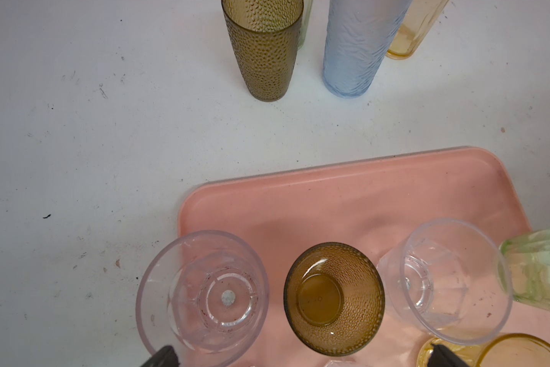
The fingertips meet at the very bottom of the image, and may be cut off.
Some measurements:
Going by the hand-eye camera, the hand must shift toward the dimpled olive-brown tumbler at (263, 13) up.
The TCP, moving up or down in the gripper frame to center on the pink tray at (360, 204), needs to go 3 centimetres down.
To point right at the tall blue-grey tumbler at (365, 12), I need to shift 6 centimetres right and 14 centimetres up.
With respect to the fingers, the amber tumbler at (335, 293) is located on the right.
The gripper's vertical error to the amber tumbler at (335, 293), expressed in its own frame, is 9 centimetres down.
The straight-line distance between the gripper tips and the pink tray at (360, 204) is 22 centimetres.
